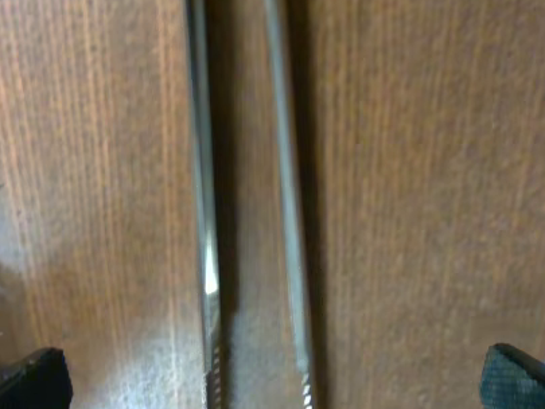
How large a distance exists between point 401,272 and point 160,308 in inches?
3.47

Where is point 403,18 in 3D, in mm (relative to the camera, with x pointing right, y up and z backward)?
(36, 52, -122)

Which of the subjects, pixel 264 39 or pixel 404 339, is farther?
pixel 404 339

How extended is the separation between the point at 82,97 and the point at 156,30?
0.105ft

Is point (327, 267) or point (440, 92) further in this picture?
point (327, 267)

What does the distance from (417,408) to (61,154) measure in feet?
0.529

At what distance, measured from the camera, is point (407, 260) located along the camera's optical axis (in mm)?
147

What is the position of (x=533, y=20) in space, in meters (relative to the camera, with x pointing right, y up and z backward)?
(0.072, 0.051, -0.119)

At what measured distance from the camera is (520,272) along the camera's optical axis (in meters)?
0.145

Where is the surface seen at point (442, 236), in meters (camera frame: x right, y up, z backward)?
(0.056, -0.010, -0.143)

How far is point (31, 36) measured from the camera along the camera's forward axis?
0.433 feet

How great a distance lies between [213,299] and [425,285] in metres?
0.075

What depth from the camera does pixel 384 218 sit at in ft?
0.469

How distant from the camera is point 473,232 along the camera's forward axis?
0.465ft

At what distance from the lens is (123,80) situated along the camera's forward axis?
134 millimetres

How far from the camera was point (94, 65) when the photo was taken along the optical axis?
0.437 ft

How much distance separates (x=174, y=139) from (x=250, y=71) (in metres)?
0.032

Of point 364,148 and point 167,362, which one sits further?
point 167,362

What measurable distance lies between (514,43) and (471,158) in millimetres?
34

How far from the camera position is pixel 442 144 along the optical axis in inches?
5.24

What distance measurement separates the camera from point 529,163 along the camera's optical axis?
5.22 inches
